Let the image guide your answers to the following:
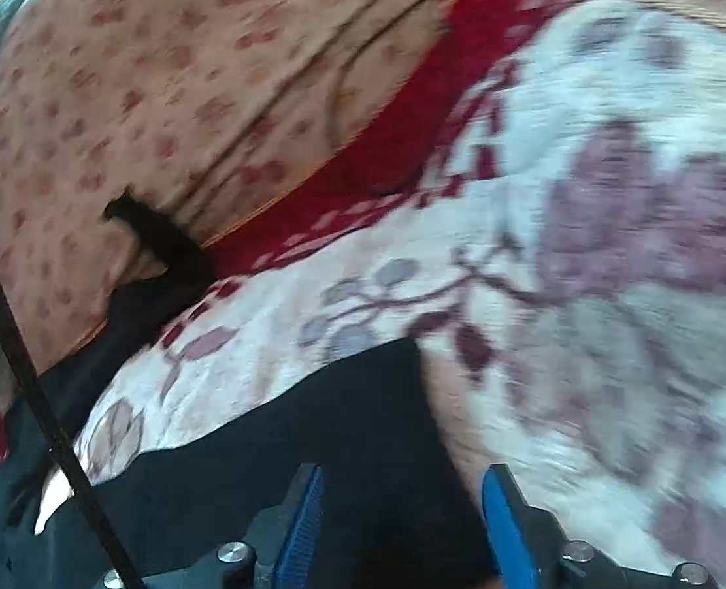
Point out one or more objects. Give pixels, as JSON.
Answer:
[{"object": "black cable", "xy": [0, 315]}]

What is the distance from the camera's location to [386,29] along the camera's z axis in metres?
0.33

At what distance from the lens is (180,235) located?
0.34 metres

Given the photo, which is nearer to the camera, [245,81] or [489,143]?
[489,143]

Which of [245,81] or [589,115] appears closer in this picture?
[589,115]

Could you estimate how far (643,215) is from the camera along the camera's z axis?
0.12 meters

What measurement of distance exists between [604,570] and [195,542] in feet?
0.54

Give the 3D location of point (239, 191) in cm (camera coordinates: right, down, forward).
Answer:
(-12.7, -11.1, 39.6)

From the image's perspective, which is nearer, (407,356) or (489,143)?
(407,356)

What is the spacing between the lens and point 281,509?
0.285 ft

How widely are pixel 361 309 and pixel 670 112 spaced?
0.18 metres

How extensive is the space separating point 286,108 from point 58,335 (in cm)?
44.8

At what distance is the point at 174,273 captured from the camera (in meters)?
0.34

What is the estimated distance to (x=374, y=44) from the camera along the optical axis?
0.34m

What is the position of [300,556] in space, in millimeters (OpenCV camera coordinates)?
(-16, 59, 77)

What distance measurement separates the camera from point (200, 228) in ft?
1.35

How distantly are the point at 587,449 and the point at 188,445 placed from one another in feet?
0.61

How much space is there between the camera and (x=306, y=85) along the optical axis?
0.35 metres
